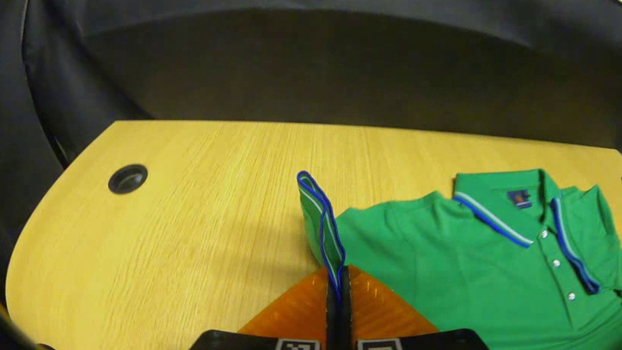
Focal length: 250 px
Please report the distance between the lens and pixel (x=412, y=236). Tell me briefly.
About 18.5 cm.
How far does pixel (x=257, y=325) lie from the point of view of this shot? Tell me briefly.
It's 7.7 cm away.
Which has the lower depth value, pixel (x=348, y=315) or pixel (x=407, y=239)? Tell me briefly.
Pretty sure it's pixel (x=348, y=315).
